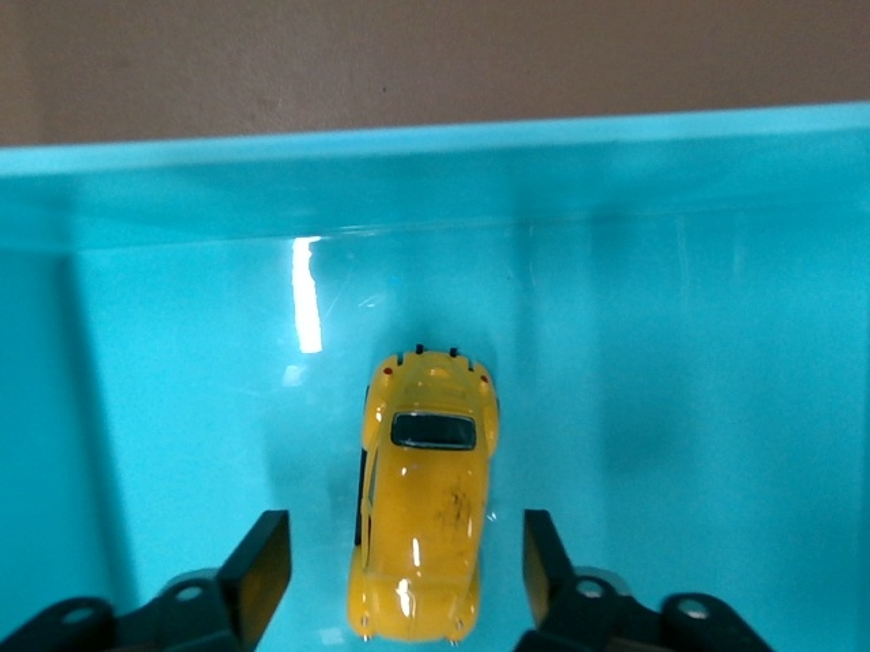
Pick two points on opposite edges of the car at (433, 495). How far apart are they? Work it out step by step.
True size ≈ 3.9 cm
Opposite edges: (359, 489), (487, 500)
Size in pixels = √((487 − 359)² + (500 − 489)²) = 128 px
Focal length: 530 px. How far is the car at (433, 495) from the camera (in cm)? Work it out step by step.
Depth = focal length × true size / size in pixels = 530 × 3.9 / 128 = 16.1 cm
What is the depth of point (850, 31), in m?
0.186
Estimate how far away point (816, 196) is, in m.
0.174
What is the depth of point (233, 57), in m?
0.175
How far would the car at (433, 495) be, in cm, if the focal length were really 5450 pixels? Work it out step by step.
Depth = focal length × true size / size in pixels = 5450 × 3.9 / 128 = 166.1 cm
